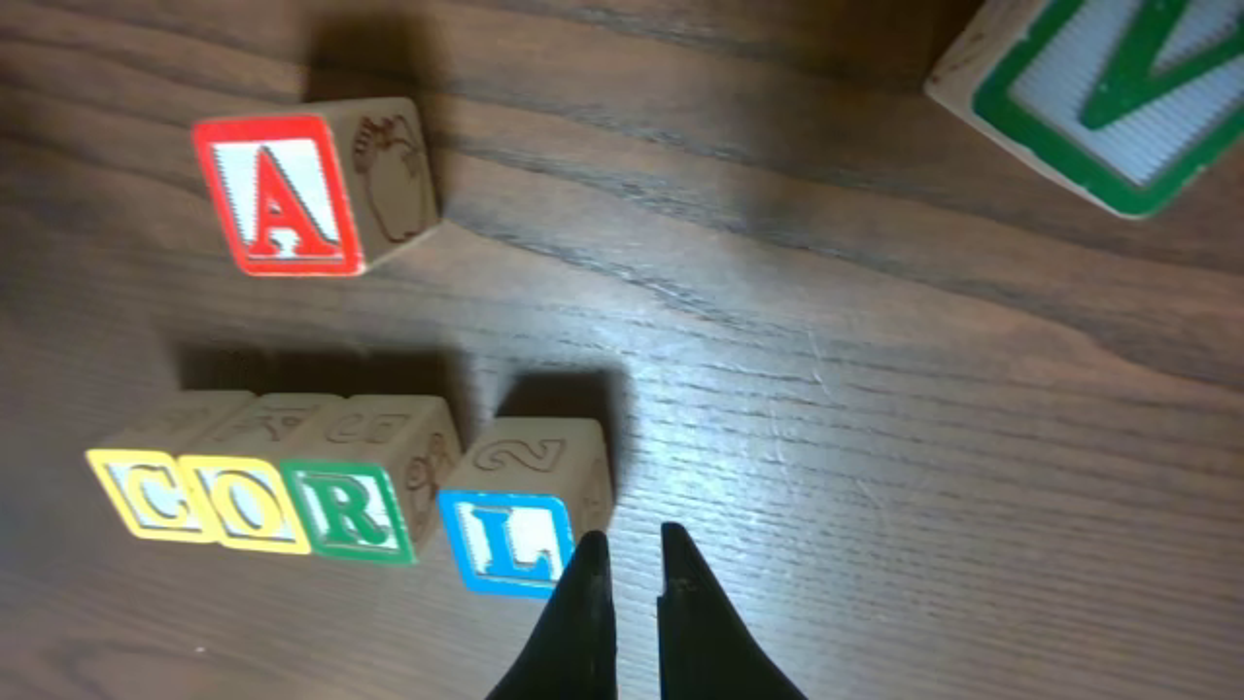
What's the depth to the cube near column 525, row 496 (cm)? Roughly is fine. 13
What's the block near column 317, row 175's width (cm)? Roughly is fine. 4
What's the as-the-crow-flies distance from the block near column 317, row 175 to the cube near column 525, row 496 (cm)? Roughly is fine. 7
